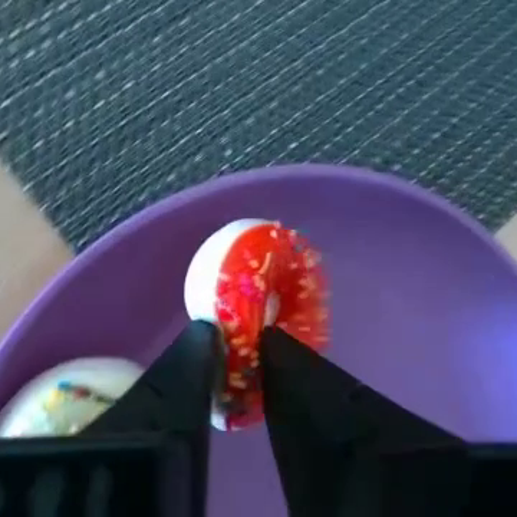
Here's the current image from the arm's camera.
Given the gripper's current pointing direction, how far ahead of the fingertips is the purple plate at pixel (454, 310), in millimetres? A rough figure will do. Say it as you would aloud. Fifty-five millimetres
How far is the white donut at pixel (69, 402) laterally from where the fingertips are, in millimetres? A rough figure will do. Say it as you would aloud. Left forty-one millimetres
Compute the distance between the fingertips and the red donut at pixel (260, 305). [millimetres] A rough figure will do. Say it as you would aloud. Twelve millimetres
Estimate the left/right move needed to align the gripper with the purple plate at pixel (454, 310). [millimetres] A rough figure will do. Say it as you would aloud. Right eighty-two millimetres
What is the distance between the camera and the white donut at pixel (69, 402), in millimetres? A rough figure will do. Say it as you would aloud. One hundred eleven millimetres
